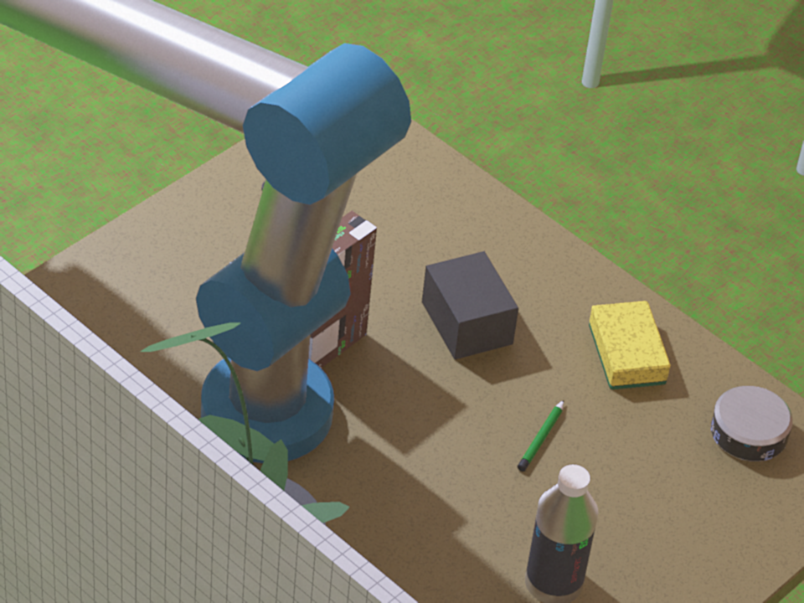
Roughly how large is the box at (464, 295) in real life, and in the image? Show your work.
Actual span ≈ 11.3 cm
Opposite edges: (444, 260), (495, 348)
Span in the image = √((495 - 444)² + (348 - 260)²) = 102 px
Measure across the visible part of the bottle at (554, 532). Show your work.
Actual span ≈ 6.0 cm
Opposite edges: (533, 528), (592, 540)
Span in the image = √((592 - 533)² + (540 - 528)²) = 60 px
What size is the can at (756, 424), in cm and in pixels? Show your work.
Actual span ≈ 8.3 cm
Opposite edges: (714, 414), (789, 433)
Span in the image = √((789 - 714)² + (433 - 414)²) = 77 px
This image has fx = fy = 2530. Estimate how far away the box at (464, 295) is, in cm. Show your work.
Distance from the camera = focal length × actual span / span in the image = 2530 × 11.3 / 102 = 280.3 cm
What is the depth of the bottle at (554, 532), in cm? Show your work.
Distance from the camera = focal length × actual span / span in the image = 2530 × 6.0 / 60 = 253.0 cm
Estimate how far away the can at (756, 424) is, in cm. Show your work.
Distance from the camera = focal length × actual span / span in the image = 2530 × 8.3 / 77 = 272.7 cm
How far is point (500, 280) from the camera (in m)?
2.808
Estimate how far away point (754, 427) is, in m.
2.720
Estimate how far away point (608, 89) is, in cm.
411.8
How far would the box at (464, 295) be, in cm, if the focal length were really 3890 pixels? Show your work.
Distance from the camera = focal length × actual span / span in the image = 3890 × 11.3 / 102 = 431.0 cm
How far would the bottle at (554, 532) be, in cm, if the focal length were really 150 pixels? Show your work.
Distance from the camera = focal length × actual span / span in the image = 150 × 6.0 / 60 = 15.0 cm
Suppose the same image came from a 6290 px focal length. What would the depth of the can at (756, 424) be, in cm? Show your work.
Distance from the camera = focal length × actual span / span in the image = 6290 × 8.3 / 77 = 678.0 cm
